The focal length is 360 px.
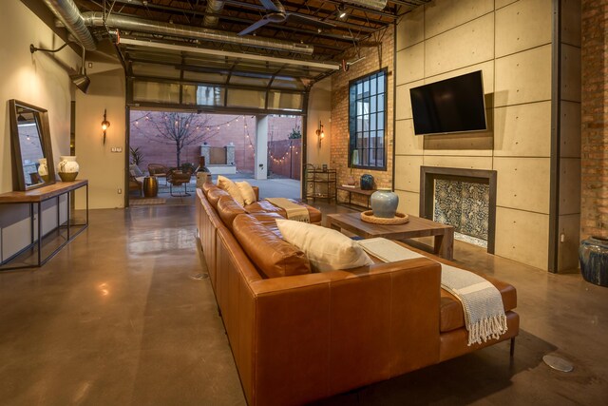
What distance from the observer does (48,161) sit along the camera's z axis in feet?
17.3

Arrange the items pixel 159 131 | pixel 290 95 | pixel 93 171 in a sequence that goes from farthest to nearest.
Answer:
pixel 159 131 → pixel 290 95 → pixel 93 171

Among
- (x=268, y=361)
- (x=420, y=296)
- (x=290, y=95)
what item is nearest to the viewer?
(x=268, y=361)

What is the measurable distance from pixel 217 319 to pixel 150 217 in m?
4.87

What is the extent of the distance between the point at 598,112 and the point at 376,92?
14.3ft

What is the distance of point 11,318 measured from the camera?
2.76 m

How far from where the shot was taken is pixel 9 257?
4.16 metres

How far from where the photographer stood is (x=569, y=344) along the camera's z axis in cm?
244

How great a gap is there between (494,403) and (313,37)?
7554mm

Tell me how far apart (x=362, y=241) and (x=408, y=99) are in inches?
162

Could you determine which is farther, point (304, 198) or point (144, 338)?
point (304, 198)

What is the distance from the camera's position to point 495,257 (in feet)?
15.0

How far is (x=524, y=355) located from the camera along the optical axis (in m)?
2.31

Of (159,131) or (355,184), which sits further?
(159,131)

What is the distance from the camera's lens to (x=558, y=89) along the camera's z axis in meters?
3.84

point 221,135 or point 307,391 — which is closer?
point 307,391

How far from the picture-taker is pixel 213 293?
3312 mm

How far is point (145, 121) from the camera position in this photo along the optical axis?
17453 millimetres

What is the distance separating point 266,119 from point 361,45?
9532 millimetres

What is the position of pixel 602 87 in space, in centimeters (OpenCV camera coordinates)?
(310, -119, 378)

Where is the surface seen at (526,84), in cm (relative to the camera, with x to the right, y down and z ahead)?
(257, -137, 421)

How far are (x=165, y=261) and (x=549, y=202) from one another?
14.3ft

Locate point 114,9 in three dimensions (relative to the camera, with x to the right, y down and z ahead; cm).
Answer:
(-320, -327, 615)
